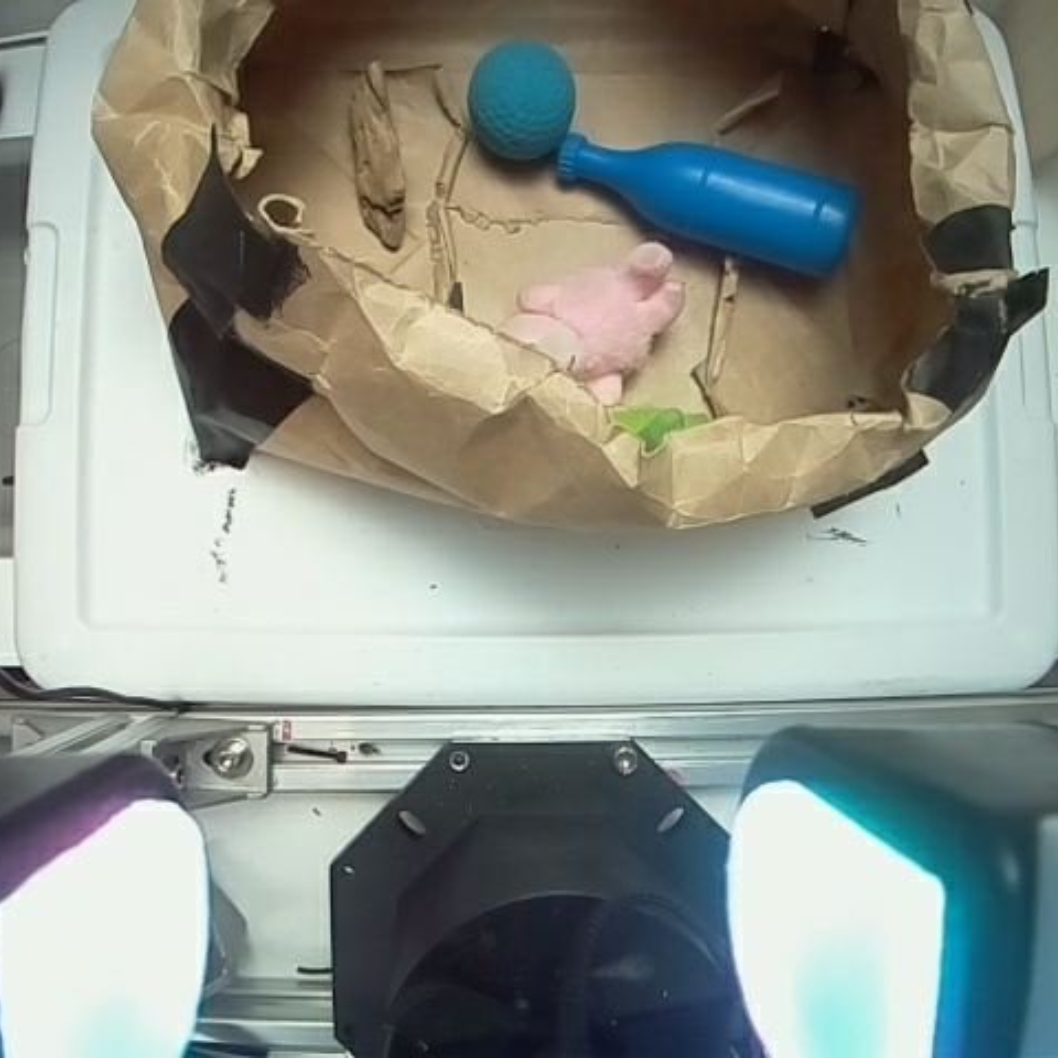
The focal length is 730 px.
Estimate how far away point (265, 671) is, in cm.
26.6
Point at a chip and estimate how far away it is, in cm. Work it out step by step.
Pixel: (380, 148)
Endpoints: (365, 77), (389, 245)
Span in the image = √((389 - 365)² + (245 - 77)²) = 170 px
Physical span ≈ 6.0 cm
Depth = focal length × physical span / span in the image = 730 × 6.0 / 170 = 25.8 cm
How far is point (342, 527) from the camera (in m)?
0.269
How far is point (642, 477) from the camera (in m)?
0.175
